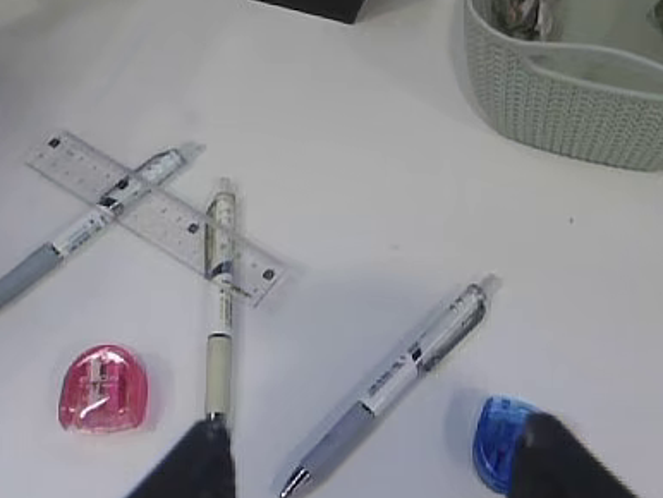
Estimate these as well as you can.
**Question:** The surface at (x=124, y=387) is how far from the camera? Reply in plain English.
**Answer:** From the lens, the surface at (x=124, y=387) is about 0.401 metres away.

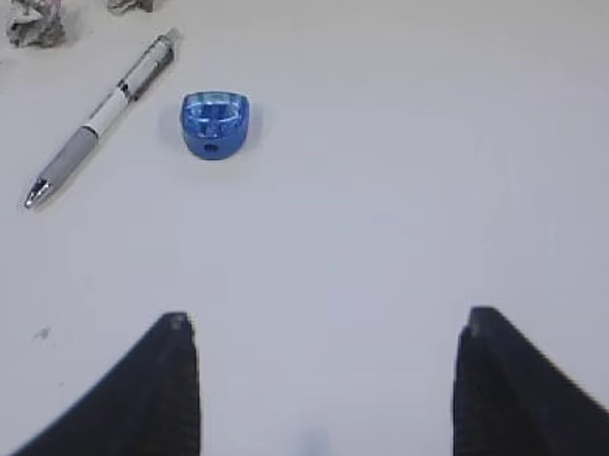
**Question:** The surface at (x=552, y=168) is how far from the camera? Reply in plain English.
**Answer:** From the lens, the surface at (x=552, y=168) is about 0.417 metres away.

